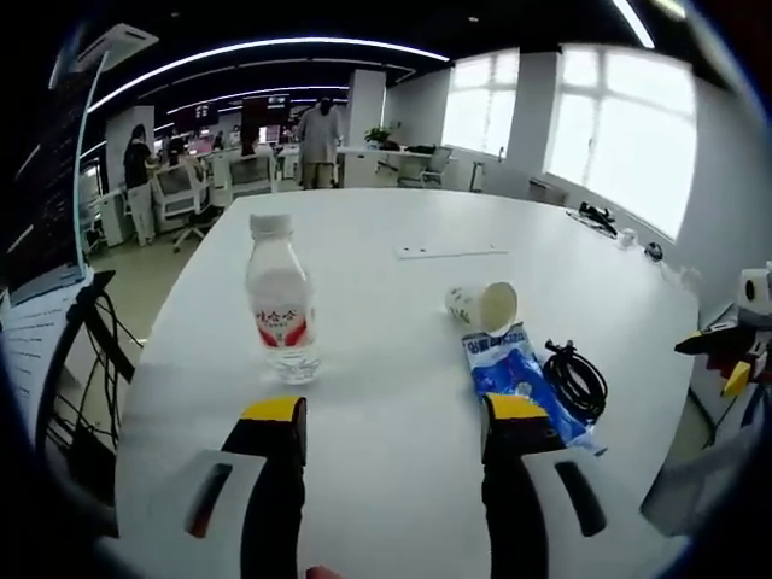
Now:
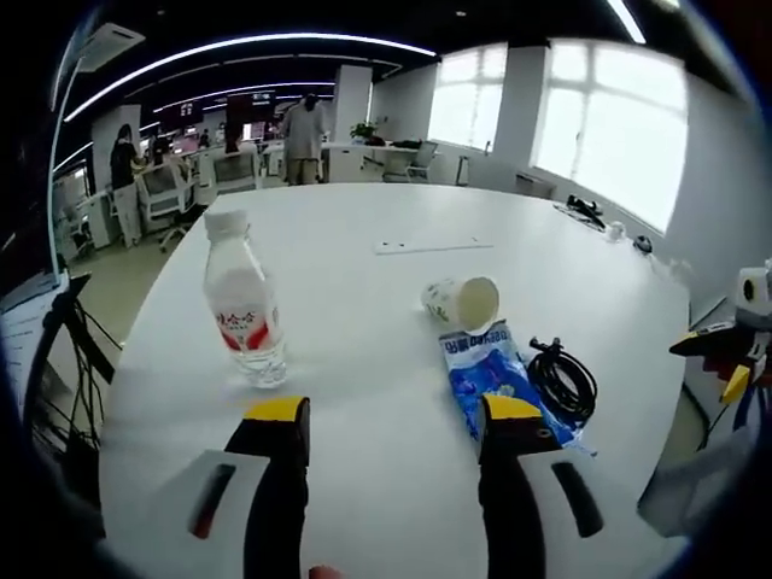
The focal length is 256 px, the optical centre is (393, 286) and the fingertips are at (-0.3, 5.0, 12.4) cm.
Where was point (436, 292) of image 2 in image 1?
[459, 296]
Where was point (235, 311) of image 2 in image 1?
[276, 309]
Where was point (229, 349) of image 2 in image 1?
[265, 345]
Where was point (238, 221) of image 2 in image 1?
[284, 224]
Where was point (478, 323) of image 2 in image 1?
[497, 325]
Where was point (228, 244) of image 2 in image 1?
[272, 245]
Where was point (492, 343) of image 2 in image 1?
[511, 343]
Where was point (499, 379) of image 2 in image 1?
[518, 377]
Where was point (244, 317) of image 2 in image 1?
[285, 315]
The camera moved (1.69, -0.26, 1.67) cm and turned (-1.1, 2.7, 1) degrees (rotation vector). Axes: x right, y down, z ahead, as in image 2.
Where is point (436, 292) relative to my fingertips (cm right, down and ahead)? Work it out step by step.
Same point in image 1: (459, 296)
Lens distortion: too large to triangulate
Depth ≈ 30.0 cm
Right of the camera = (x - centre x) * depth / focal length = (436 - 393) * 30.0 / 256 = 5.0 cm
Down from the camera = (y - centre y) * depth / focal length = (292 - 286) * 30.0 / 256 = 0.7 cm
Offset = (right, down, depth) - fingertips = (5.0, 0.7, 30.0) - (-0.3, 5.0, 12.4) = (5.3, -4.3, 17.6) cm
Is that point where the fingertips would close? no
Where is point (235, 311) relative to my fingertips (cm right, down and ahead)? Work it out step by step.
Same point in image 1: (276, 309)
Lens distortion: too large to triangulate
Depth ≈ 15.7 cm
Right of the camera ≈ -11.3 cm
Down from the camera ≈ 1.8 cm
Offset = (right, down, depth) - fingertips = (-11.3, 1.8, 15.7) - (-0.3, 5.0, 12.4) = (-11.0, -3.2, 3.3) cm
Is that point where the fingertips would close? no
